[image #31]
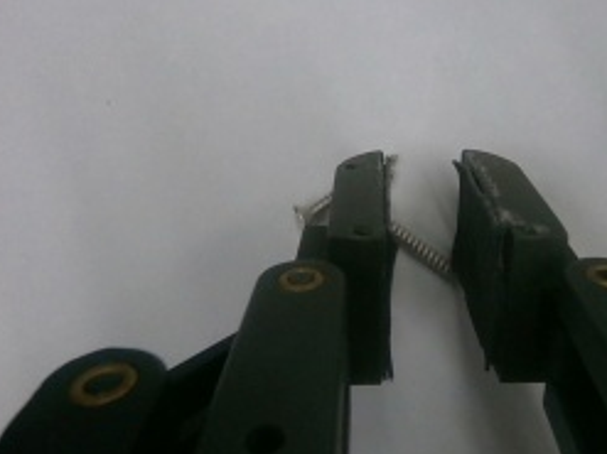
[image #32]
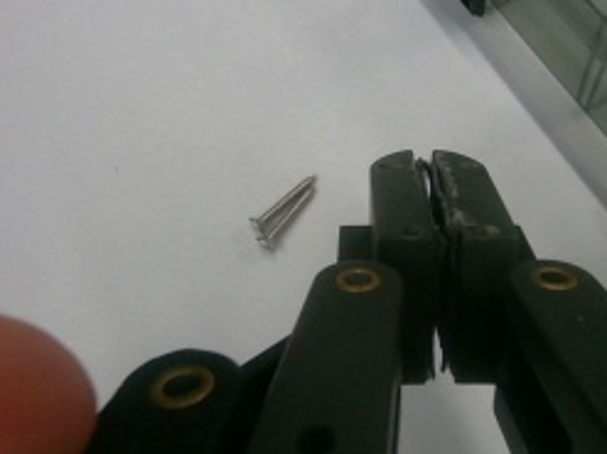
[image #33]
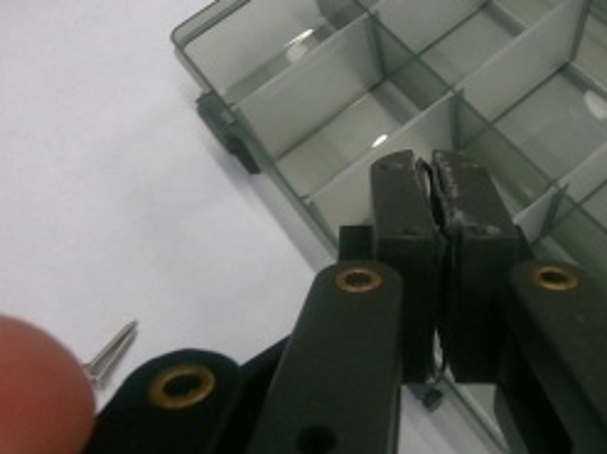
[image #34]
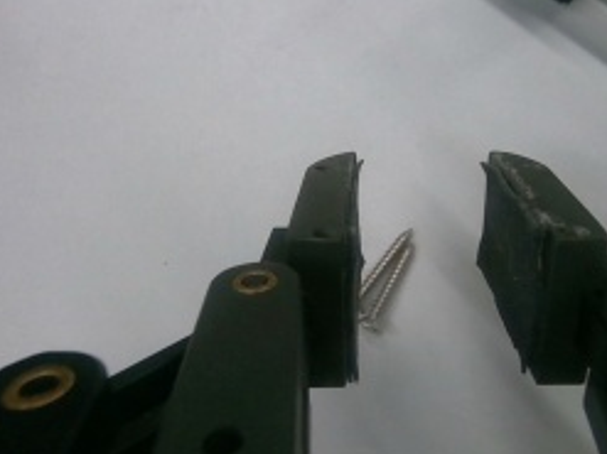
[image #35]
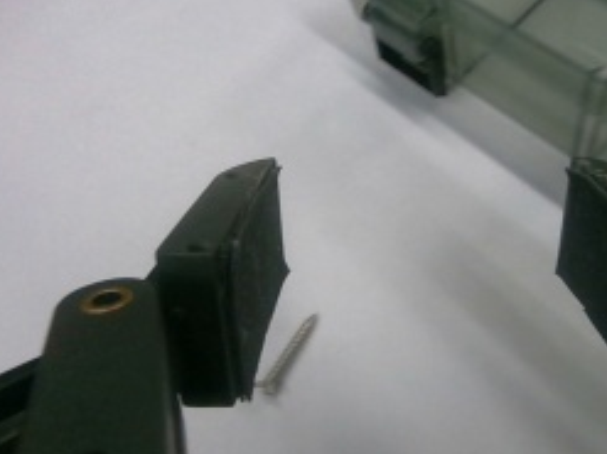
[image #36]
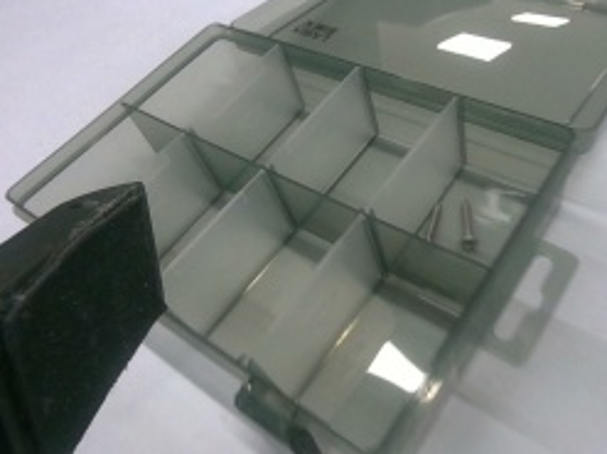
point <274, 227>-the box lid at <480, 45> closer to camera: Point <274, 227>.
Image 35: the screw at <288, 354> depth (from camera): 15cm.
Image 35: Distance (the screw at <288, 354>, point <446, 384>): 4cm.
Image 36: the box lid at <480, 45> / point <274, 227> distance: 15cm.
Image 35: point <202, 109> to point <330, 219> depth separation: 3cm.
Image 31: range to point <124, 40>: 14cm.
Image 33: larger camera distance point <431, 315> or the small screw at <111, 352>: The small screw at <111, 352>.
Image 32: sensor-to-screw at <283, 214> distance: 17cm.
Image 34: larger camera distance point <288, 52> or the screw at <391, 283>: Point <288, 52>.
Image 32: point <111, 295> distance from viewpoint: 18cm.
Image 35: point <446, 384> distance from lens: 13cm.
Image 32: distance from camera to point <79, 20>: 22cm.
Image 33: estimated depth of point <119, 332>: 22cm.
